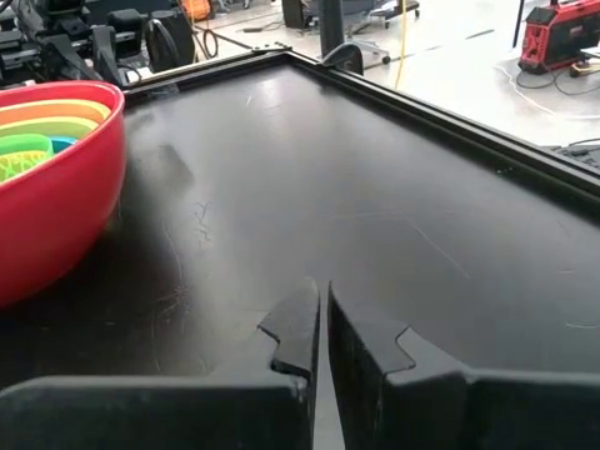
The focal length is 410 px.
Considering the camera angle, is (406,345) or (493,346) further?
(493,346)

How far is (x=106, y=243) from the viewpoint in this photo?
13.16 inches

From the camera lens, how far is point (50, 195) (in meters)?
0.23

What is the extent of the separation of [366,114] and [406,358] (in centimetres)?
46.6

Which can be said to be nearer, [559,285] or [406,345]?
[406,345]

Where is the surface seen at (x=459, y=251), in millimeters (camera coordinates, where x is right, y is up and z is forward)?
(110, -19, 289)

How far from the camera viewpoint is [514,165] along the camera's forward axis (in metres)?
0.37

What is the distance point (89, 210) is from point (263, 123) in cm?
28.4

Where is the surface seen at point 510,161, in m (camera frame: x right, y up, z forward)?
(0.188, 0.057, 0.374)

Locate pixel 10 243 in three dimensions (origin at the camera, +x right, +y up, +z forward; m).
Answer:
(-0.168, -0.011, 0.224)

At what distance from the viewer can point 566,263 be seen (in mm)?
271

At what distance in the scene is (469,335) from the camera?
233 mm

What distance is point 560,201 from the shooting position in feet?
1.06

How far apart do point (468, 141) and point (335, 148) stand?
5.18 inches

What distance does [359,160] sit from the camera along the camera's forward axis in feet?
1.34

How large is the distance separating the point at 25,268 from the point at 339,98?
42.8 cm

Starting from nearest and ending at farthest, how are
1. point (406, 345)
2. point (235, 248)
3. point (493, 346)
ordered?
point (406, 345) → point (493, 346) → point (235, 248)

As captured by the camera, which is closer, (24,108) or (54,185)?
(54,185)

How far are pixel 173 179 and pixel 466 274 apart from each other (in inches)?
11.51

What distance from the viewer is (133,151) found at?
484 mm

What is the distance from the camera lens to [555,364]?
214 mm

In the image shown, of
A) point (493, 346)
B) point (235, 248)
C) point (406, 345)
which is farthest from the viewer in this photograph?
point (235, 248)

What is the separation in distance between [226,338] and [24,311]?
0.513ft
